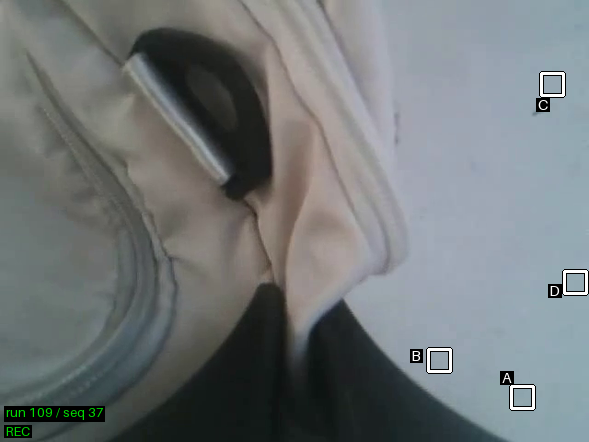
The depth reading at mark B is 25.2 centimetres.
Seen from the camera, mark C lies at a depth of 23.5 centimetres.
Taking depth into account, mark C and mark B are 15.8 centimetres apart.
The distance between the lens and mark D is 23.7 centimetres.
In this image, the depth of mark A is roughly 24.4 centimetres.
